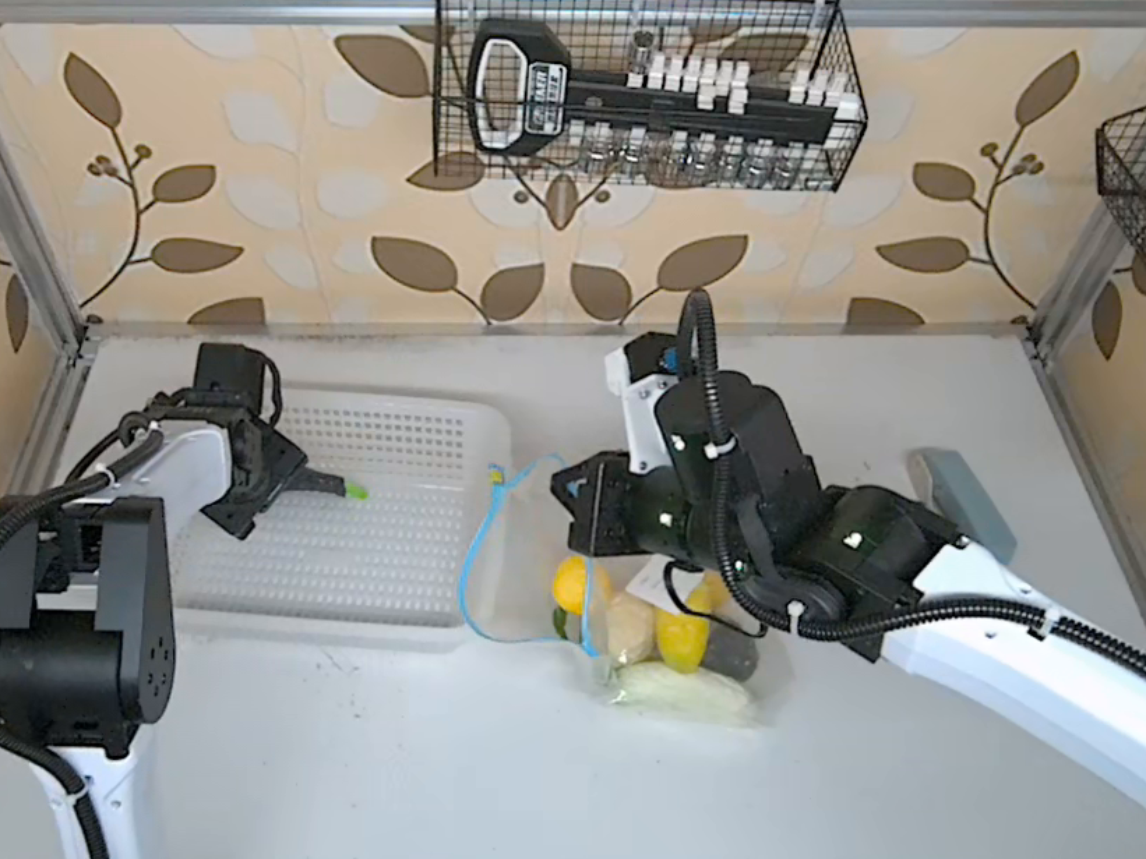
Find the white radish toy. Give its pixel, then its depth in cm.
(708, 697), 89.2 cm
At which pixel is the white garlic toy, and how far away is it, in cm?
(631, 633), 89.4 cm
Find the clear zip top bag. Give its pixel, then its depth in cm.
(660, 642), 88.9 cm
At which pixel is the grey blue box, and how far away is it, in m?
(947, 484), 1.024 m
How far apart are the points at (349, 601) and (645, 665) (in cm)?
29.7
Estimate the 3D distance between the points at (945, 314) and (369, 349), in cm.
70.2
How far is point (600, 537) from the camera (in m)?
0.66
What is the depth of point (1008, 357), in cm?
122.3
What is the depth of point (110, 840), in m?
0.60
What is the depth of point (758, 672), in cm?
92.7
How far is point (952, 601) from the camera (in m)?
0.51
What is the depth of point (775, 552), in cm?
56.6
